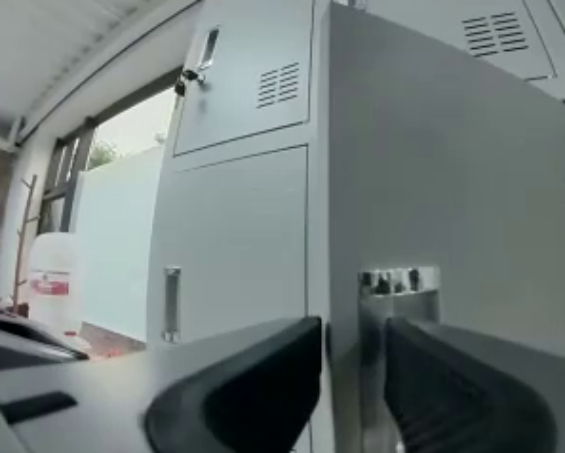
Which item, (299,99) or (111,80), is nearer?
(299,99)

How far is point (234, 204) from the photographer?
0.385 m

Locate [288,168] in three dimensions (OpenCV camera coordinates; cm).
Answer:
(0.6, -7.0, 34.6)

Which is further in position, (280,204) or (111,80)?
(111,80)

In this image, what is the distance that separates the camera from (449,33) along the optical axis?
0.822 feet

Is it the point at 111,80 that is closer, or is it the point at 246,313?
the point at 246,313

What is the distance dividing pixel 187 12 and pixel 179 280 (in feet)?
5.952

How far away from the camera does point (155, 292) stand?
0.448m

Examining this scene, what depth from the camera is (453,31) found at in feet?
0.814

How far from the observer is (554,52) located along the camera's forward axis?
0.595 ft

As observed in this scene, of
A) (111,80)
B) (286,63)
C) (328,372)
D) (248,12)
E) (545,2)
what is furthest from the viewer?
(111,80)

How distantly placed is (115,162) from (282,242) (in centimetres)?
247.3

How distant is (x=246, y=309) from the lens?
1.151ft

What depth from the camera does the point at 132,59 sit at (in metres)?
1.869

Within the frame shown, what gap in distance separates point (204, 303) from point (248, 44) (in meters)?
0.410

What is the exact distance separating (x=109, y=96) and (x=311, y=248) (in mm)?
2865

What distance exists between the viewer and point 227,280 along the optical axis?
0.373 m

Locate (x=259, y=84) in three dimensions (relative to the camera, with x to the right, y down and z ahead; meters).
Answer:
(-0.040, -0.208, 0.400)

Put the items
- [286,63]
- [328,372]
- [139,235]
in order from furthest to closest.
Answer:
[139,235], [286,63], [328,372]

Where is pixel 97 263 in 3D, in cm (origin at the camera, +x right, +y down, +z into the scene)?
(-147.3, 32.2, 221.6)

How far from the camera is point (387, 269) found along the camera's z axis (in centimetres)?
11.6

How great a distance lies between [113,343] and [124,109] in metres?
1.944

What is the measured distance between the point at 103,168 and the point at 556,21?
2935 mm
